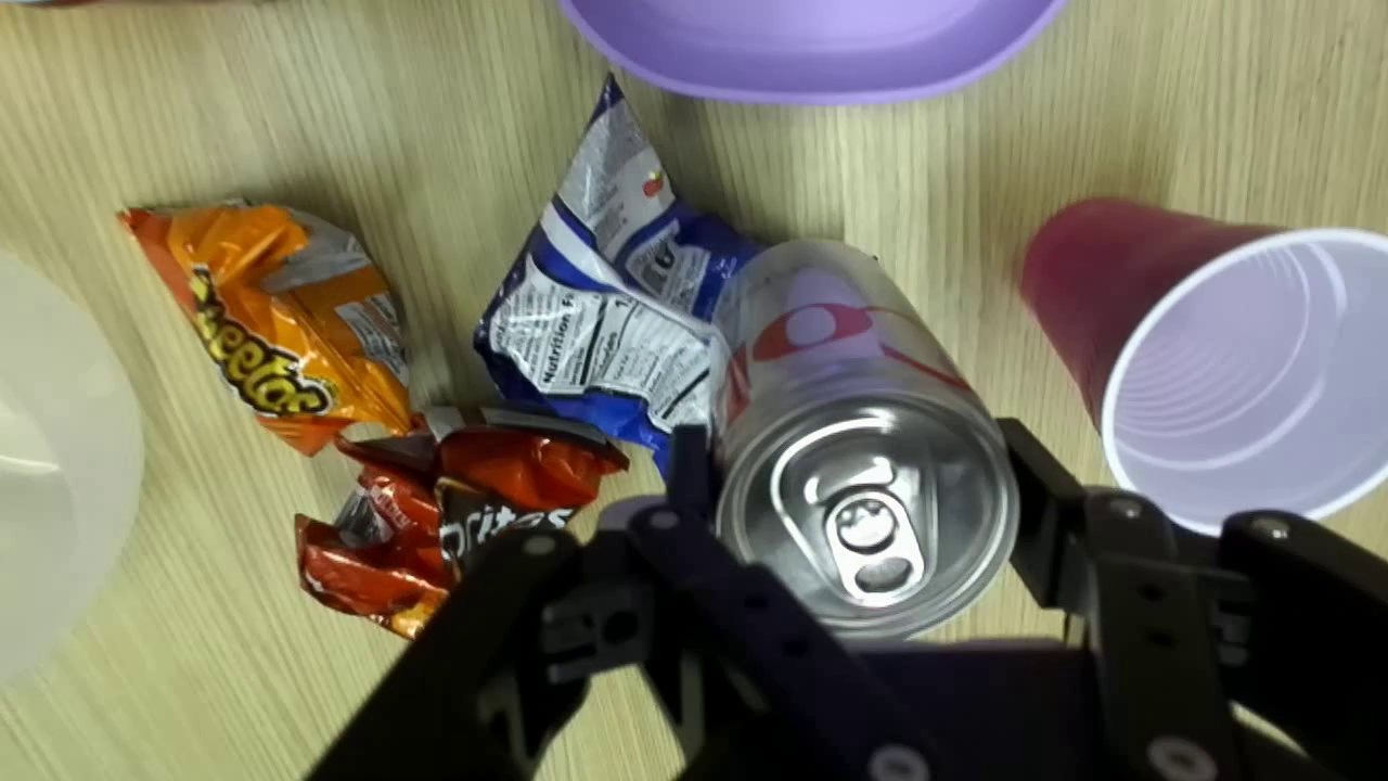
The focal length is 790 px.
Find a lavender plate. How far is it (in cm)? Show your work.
Pixel: (724, 50)
Opposite edges: (603, 52), (1016, 52)
Size in pixels = 1016 - 603 = 413 px
Real size ~ 13.7 cm
Depth = focal length * real size / size in pixels = 790 * 13.7 / 413 = 26.2 cm
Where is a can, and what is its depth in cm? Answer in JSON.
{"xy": [870, 481], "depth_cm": 14.6}
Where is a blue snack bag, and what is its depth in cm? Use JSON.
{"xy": [594, 340], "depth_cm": 28.2}
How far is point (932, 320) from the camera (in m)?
0.335
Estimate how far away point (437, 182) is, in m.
0.313
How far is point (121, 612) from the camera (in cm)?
40.9
